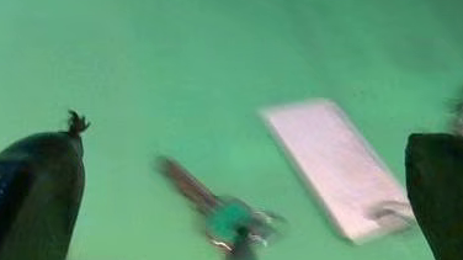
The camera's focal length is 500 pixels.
Would the left-right distance between the white card seen at (349, 178) and the thin metal key seen at (234, 223) start shrinking if the white card seen at (349, 178) rolled toward the right of the picture?
no

Going sideways from the left border of the picture to the white card seen at (349, 178), would the path cross the thin metal key seen at (234, 223)'s horizontal position?
yes

